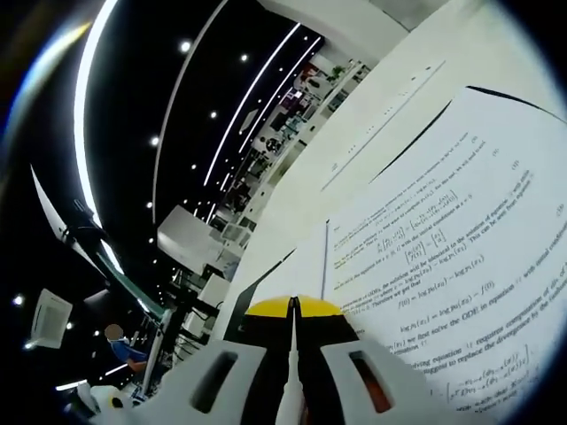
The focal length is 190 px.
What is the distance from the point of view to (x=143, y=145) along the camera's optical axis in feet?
7.468

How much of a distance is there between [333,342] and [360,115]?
465 mm

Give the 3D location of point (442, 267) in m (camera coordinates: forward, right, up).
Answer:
(0.071, 0.079, -0.027)

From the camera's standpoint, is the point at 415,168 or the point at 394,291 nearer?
the point at 394,291

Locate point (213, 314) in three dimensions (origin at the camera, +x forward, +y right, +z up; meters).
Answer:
(0.517, -0.251, -0.322)

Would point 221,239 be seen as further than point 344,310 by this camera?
Yes

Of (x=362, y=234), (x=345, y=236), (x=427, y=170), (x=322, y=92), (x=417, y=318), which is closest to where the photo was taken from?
(x=417, y=318)

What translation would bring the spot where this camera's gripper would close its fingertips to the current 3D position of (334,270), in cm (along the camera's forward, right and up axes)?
(3.4, 3.5, 1.4)

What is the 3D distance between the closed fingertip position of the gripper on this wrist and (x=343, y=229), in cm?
9.2

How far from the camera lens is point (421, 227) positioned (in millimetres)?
99

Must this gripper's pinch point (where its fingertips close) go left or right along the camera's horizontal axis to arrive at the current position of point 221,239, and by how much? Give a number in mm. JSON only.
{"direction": "left", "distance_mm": 1396}

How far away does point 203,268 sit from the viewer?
12.937ft

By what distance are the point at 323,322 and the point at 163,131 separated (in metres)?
3.207

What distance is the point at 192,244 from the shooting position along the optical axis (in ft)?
12.913

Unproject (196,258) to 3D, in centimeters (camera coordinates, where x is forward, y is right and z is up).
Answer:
(385.4, -216.9, -95.7)

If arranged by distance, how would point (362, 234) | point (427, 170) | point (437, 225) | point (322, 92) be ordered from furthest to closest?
point (322, 92), point (362, 234), point (427, 170), point (437, 225)

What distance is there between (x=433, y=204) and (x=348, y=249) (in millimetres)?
85

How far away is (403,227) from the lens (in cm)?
11.4

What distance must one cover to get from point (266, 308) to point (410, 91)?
1.139ft

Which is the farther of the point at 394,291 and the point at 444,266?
the point at 394,291

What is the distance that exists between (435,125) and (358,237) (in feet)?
0.454

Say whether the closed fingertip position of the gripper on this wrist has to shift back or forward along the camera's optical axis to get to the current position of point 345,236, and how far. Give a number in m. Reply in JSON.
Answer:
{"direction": "forward", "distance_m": 0.051}

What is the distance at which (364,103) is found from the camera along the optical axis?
0.420m

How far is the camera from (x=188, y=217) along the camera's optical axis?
434.8 cm

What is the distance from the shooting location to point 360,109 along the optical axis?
0.426 m

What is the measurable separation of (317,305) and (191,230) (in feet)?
15.572

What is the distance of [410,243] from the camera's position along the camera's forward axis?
10.1 cm
